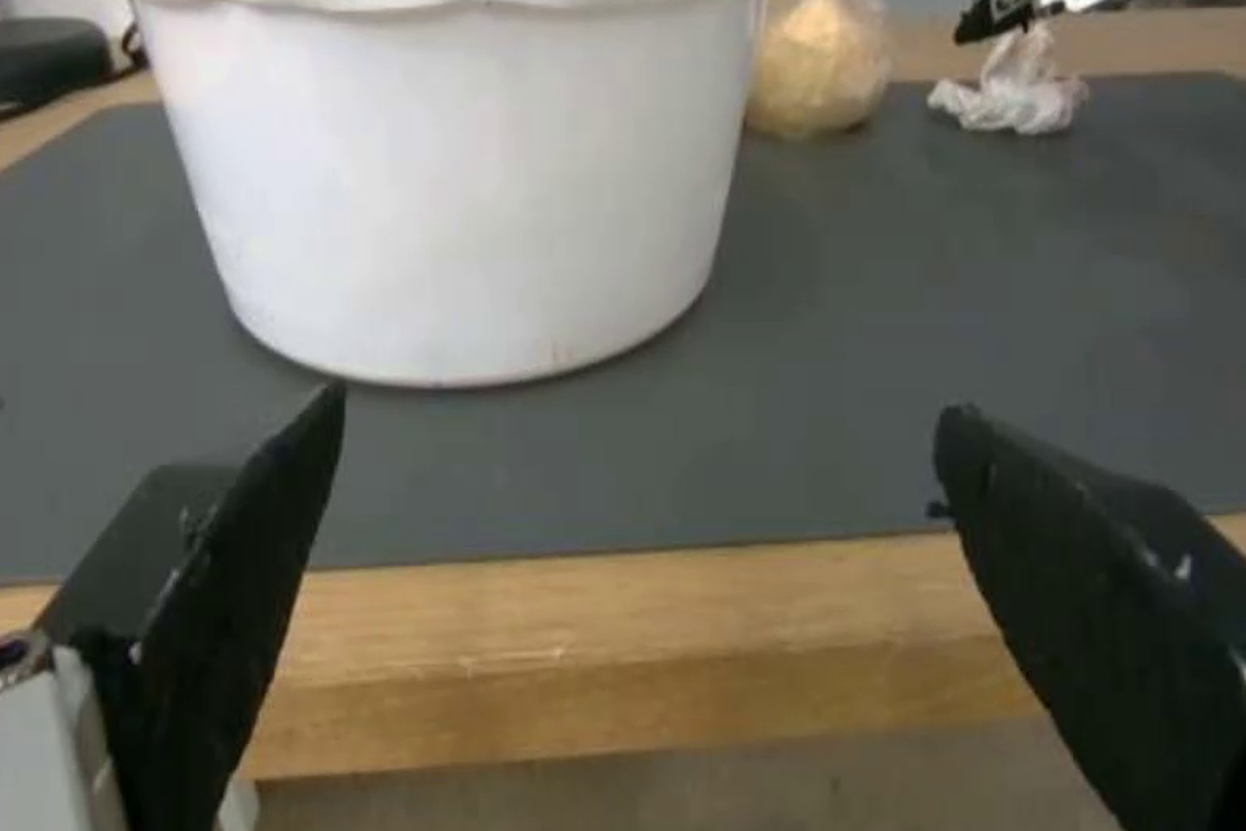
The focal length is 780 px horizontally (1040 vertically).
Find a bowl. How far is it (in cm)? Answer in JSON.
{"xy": [454, 143], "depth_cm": 19.6}
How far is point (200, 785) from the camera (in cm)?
8.8
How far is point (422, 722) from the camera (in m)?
0.17
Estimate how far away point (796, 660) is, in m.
0.17
